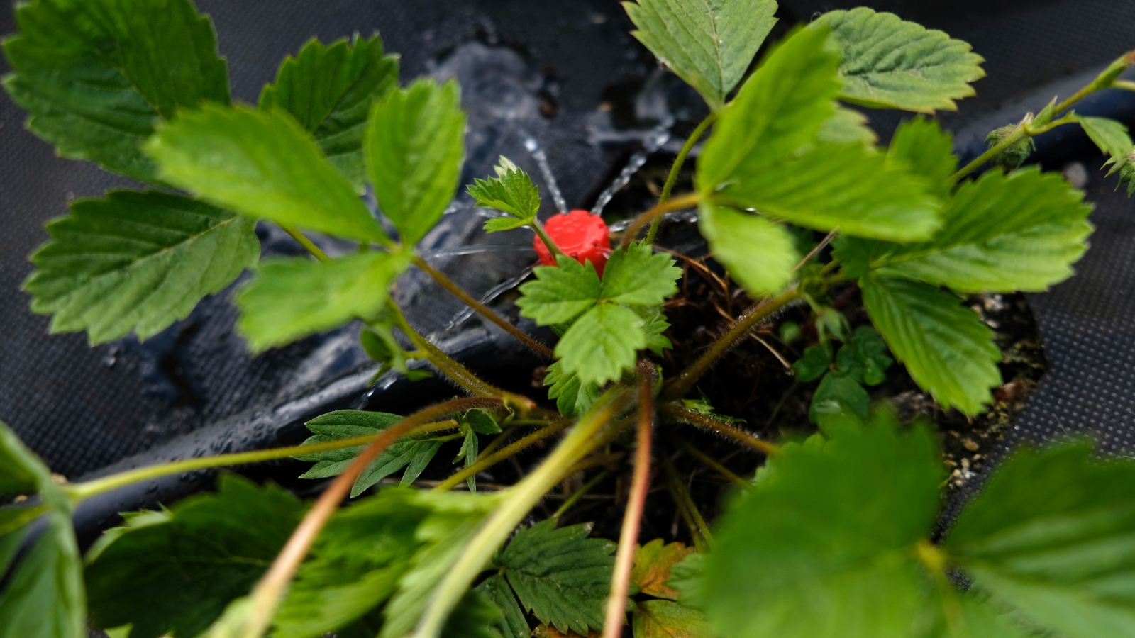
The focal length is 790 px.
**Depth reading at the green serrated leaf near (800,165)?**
0.127 meters

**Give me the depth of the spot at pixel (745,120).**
0.128 meters

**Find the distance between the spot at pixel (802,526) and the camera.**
0.108 meters

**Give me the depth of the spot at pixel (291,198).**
0.121 meters

